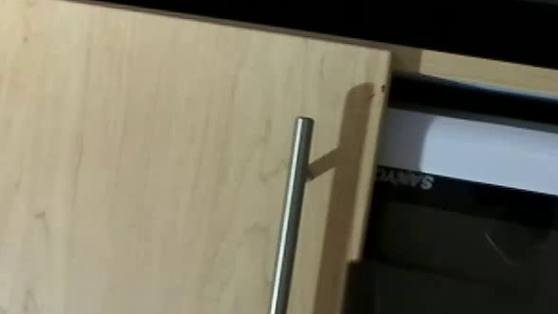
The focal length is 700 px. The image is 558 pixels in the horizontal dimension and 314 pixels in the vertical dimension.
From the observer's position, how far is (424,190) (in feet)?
1.555

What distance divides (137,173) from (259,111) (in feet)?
0.304

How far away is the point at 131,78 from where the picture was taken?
1.595 feet

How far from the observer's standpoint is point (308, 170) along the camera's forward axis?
0.457m

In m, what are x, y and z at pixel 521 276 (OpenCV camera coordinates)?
(0.166, 0.082, 0.459)

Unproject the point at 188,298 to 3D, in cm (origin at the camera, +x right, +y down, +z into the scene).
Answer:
(-6.0, 9.6, 47.9)

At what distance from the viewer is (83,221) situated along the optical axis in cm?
49.6

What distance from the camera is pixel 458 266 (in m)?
0.472

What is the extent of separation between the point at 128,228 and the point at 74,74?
0.107 m

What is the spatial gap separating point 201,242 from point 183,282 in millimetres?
30

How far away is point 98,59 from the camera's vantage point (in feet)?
1.611

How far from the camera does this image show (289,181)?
433 millimetres

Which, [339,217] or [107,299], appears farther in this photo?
[107,299]

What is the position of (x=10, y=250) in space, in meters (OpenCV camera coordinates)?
(-0.181, 0.066, 0.509)

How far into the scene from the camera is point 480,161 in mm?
463

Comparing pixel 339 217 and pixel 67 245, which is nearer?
pixel 339 217

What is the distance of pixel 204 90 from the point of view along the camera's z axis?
0.475m

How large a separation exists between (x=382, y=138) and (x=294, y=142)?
0.077 metres

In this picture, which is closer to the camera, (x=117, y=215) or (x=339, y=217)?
(x=339, y=217)

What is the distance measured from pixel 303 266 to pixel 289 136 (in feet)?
0.282

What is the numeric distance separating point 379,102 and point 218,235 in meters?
0.138
